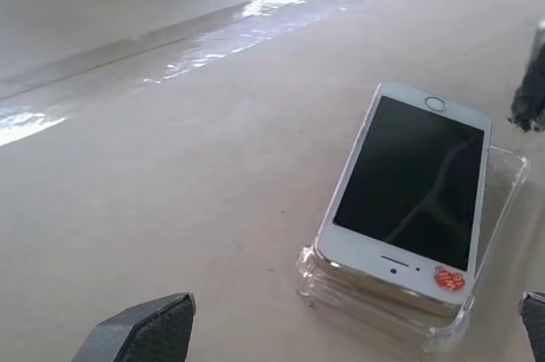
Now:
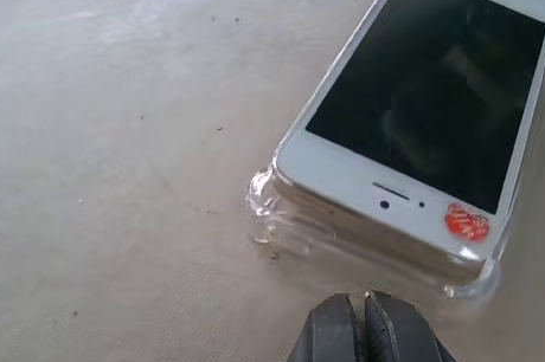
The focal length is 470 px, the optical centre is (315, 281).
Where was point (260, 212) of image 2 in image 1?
[305, 275]
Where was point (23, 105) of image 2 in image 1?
[148, 185]
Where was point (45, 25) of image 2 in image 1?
[165, 128]
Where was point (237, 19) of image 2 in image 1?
[301, 130]
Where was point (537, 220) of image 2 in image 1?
[505, 295]
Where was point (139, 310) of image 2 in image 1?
[219, 331]
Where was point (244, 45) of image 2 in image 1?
[304, 150]
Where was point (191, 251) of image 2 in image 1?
[256, 295]
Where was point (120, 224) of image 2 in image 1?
[209, 272]
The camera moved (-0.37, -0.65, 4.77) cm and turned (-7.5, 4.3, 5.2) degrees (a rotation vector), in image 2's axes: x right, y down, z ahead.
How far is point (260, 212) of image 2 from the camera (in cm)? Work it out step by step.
Same point in image 1: (305, 275)
Lens distortion: small
Without the rotation = (305, 275) rotated by (7.5, -4.3, -5.2) degrees = (266, 215)
Shift in x = 266 - 260 = 6 px, too small to triangulate
Estimated depth ≈ 11.6 cm
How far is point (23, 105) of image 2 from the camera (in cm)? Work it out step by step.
Same point in image 1: (148, 185)
Lens distortion: too large to triangulate
Estimated depth ≈ 13.2 cm
